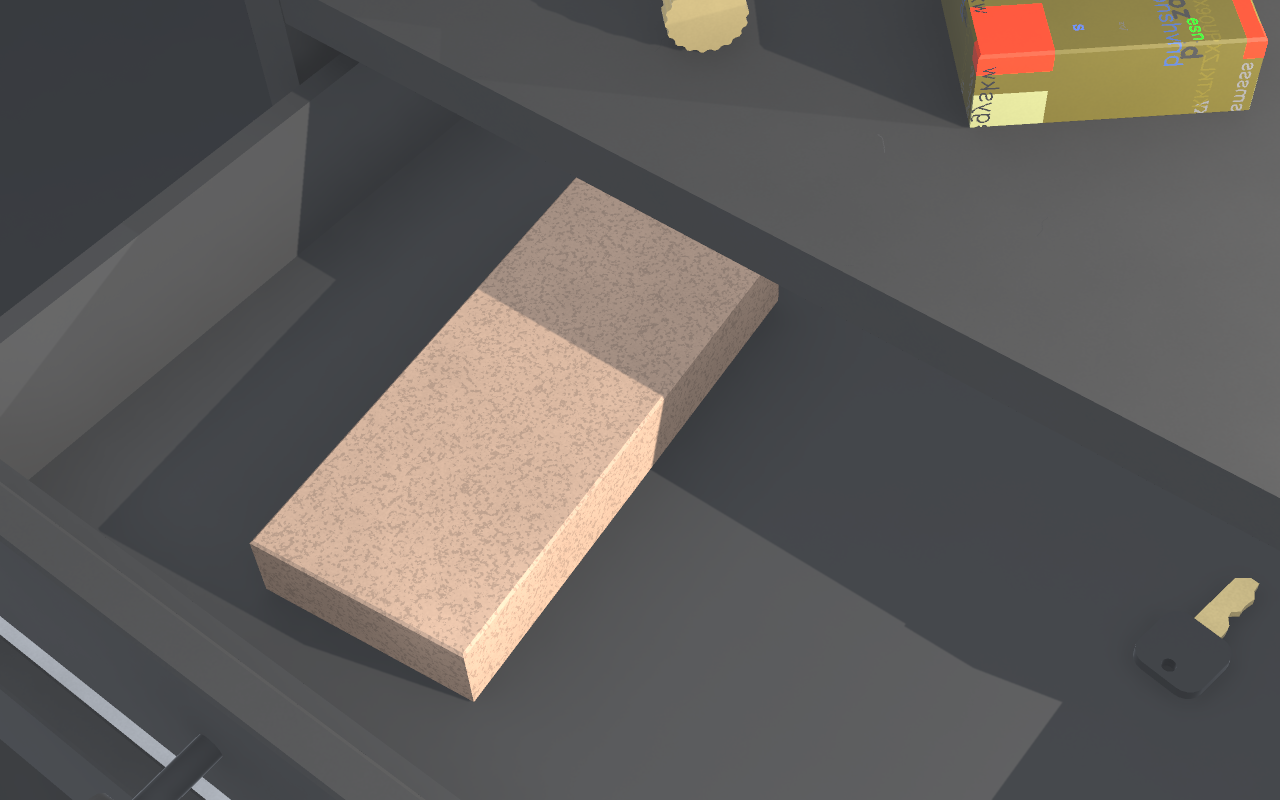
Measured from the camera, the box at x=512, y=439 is 20.5 inches away.
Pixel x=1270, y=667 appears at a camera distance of 19.3 inches.
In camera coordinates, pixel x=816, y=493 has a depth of 21.0 inches.
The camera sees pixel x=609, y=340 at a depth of 21.3 inches.
